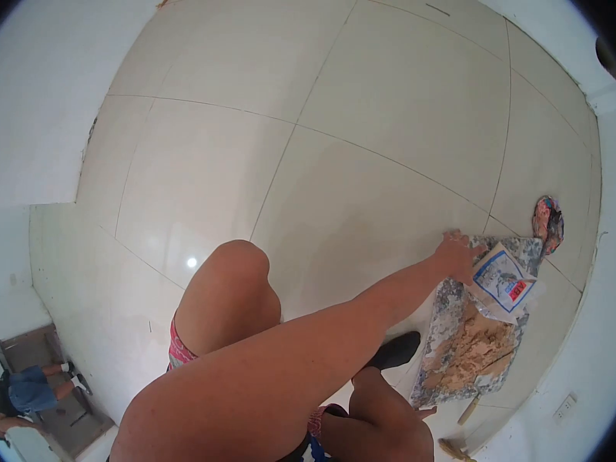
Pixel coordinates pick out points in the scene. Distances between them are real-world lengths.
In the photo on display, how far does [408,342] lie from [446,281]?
19.8 cm

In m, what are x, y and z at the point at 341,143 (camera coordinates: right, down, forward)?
(0.090, -0.230, 0.588)

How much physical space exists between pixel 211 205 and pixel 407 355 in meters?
0.719

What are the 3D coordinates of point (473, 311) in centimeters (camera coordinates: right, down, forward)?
(49.0, 22.8, 54.2)

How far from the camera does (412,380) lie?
585 mm

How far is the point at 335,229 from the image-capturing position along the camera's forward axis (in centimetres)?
61.3

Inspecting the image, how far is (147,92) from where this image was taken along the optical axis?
66.1cm

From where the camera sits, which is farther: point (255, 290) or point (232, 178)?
point (232, 178)

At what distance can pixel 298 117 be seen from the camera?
0.591 metres

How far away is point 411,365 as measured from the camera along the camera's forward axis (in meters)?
0.591

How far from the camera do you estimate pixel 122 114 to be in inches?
27.20

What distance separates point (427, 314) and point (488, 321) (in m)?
0.237

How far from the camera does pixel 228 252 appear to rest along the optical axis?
328mm

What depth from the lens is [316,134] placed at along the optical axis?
1.944 feet

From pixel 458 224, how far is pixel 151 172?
3.280 feet

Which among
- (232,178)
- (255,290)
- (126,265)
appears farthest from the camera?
(126,265)

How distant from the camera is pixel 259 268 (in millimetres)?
342

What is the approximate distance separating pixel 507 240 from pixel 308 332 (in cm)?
67.1

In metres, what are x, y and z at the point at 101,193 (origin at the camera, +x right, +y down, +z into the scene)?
(-0.887, -0.175, 0.729)

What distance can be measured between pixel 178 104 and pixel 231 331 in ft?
2.494

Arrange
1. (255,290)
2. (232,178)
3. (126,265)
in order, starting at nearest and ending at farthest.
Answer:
(255,290), (232,178), (126,265)
